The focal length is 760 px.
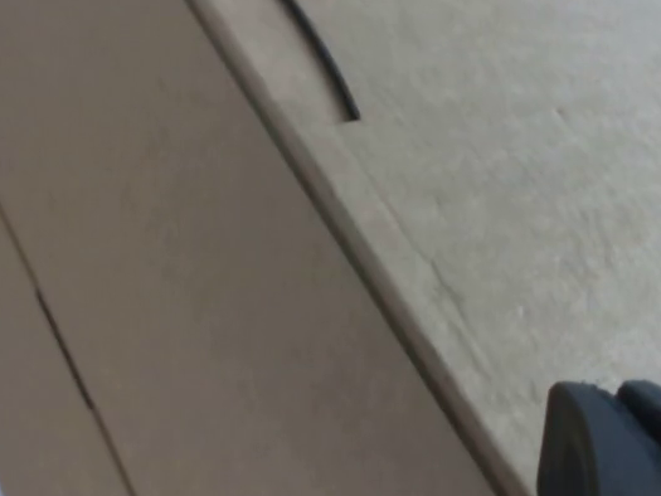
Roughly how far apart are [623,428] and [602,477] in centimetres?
1.3

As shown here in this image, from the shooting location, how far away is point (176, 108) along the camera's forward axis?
0.17 m

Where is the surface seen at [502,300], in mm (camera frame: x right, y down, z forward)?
(33, 10, 147)

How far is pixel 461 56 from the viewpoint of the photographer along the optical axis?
0.639ft

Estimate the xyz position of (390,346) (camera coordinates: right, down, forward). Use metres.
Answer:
(0.011, 0.018, 0.135)

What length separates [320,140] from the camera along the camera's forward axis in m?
0.15

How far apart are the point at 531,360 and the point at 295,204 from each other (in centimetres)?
5.3

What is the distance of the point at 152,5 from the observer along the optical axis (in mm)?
168

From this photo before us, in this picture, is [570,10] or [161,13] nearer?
[161,13]

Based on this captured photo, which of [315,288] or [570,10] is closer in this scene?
[315,288]

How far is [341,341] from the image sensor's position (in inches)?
5.63

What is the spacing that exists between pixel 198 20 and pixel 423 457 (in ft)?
0.32

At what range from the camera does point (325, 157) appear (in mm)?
148

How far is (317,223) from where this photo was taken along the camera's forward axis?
14.4 cm

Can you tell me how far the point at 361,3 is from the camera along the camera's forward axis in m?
0.19

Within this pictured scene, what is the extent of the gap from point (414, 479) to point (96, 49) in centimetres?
12.6
